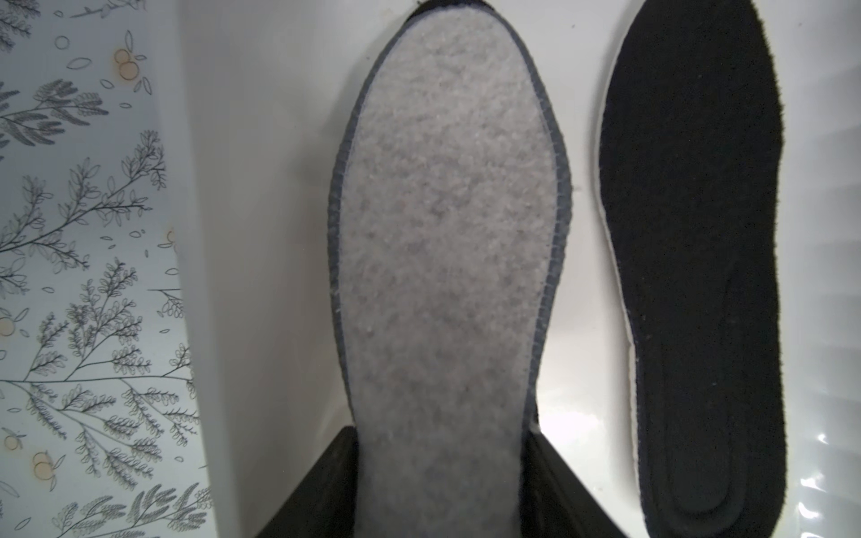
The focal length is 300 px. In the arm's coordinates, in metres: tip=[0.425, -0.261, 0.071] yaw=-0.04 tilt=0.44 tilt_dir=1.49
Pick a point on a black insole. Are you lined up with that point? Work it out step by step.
Black insole: at (692, 129)
Spot straight below the gripper: (432, 383)
Gap right in the picture ≈ 0.104 m
Gap up in the picture ≈ 0.101 m
Picture right, in the arm's axes = (cos(yaw), sin(yaw)) = (cos(-0.04), sin(-0.04)) = (0.999, -0.040)
Picture up, in the arm's axes = (-sin(yaw), cos(yaw)) = (0.040, 0.999)
Move = gap right × picture right + gap up × picture up = 0.104 × (0.999, -0.040) + 0.101 × (0.040, 0.999) = (0.108, 0.097) m
Goal = tip + move = (0.425, -0.261) + (0.108, 0.097) = (0.533, -0.164) m
Length of the move = √(0.108² + 0.097²) = 0.145 m
Lined up (within 0.02 m)? 0.145 ≥ 0.02, so no
